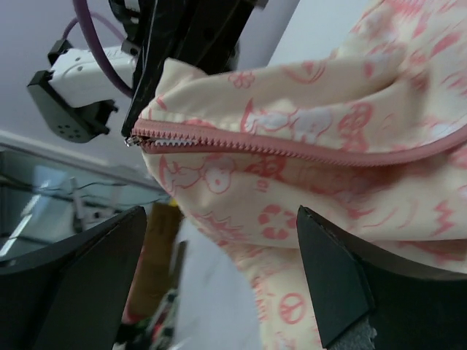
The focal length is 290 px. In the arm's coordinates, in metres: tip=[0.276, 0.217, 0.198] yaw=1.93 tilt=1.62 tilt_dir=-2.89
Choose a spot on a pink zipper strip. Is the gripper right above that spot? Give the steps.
Pink zipper strip: pixel (208, 140)
Going straight down, the gripper lands at: (453, 282)
Error right in the picture ≈ 0.012 m (measured parallel to the ground, though from here the point appears left of the landing spot)
Error up in the picture ≈ 0.038 m
Picture right, in the arm's axes = (cos(yaw), sin(yaw)) = (cos(1.93), sin(1.93)) = (-0.352, 0.936)
Picture up, in the arm's axes = (-sin(yaw), cos(yaw)) = (-0.936, -0.352)
Move = error right * picture right + error up * picture up = 0.012 * (-0.352, 0.936) + 0.038 * (-0.936, -0.352) = (-0.040, -0.002) m
Target = tip + move = (0.276, 0.217) + (-0.040, -0.002) = (0.236, 0.215) m
Distance to move = sqrt((-0.040)^2 + (-0.002)^2) = 0.040 m
Lined up (within 0.02 m)? 0.040 >= 0.02, so no
